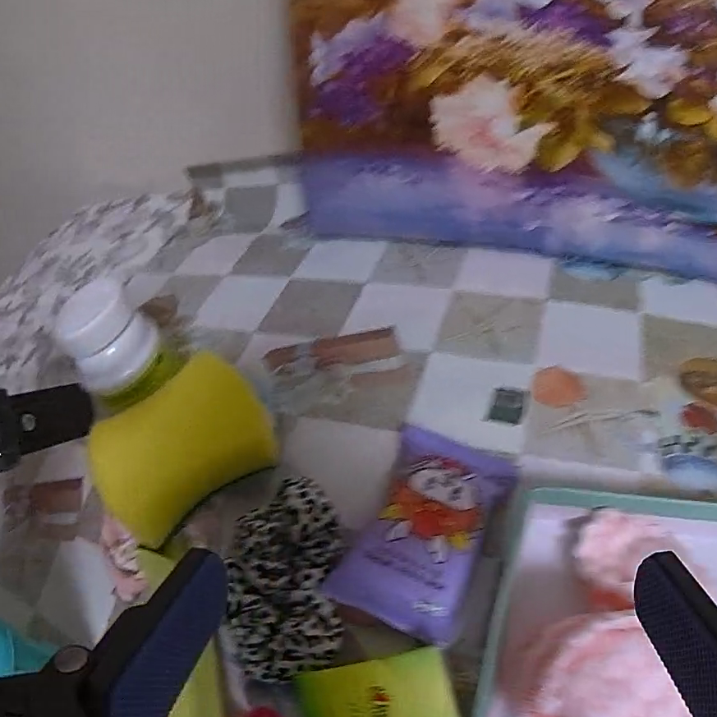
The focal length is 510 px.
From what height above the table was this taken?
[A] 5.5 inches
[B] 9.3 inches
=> B
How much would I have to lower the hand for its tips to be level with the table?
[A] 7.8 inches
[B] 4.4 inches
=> B
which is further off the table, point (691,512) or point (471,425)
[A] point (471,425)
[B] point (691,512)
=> B
